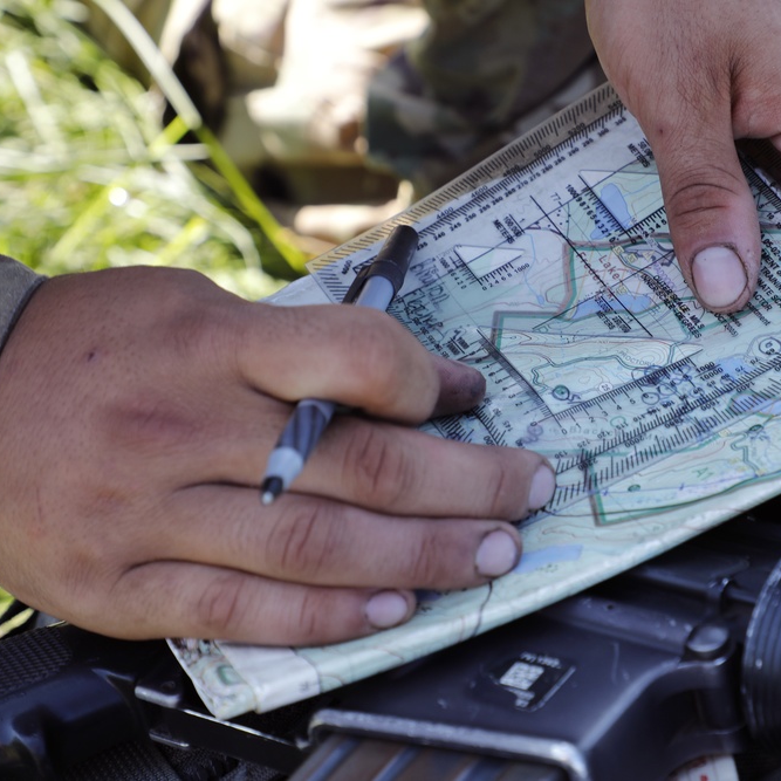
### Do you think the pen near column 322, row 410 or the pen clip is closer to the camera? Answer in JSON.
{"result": "pen"}

